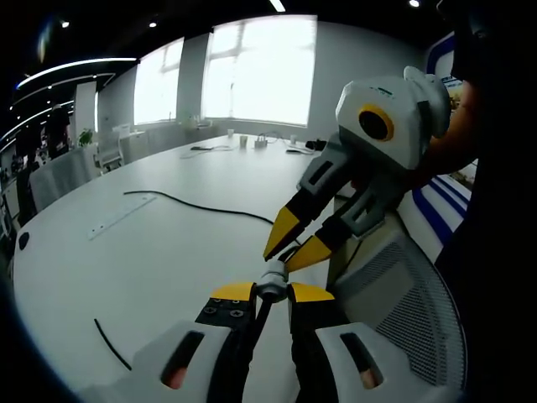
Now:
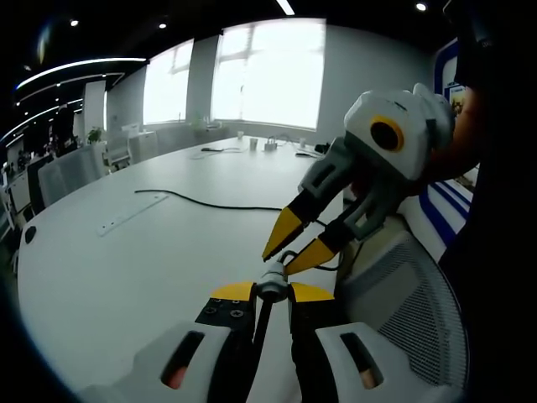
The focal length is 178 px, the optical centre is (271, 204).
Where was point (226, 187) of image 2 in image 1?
[215, 186]
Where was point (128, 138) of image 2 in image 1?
[119, 138]
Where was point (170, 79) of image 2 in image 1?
[161, 78]
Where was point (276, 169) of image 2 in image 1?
[266, 166]
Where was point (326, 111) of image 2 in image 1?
[317, 107]
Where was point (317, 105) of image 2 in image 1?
[308, 102]
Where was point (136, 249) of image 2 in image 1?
[126, 253]
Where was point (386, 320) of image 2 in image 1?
[381, 320]
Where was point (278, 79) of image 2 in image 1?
[268, 76]
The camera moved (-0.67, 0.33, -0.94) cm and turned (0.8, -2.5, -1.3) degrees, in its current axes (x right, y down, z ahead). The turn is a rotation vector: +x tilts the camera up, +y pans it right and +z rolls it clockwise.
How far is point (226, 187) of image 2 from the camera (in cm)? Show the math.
Match in image 1: (215, 186)
Lens distortion: small
With the camera's turn undone = (215, 186) rotated by (-0.8, 2.5, 1.3) degrees = (224, 188)
Parallax in x = 224 - 226 = -2 px, too small to triangulate
Depth: about 67.9 cm
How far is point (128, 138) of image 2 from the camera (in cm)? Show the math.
Match in image 1: (119, 138)
Lens distortion: too large to triangulate
Depth: about 244.4 cm
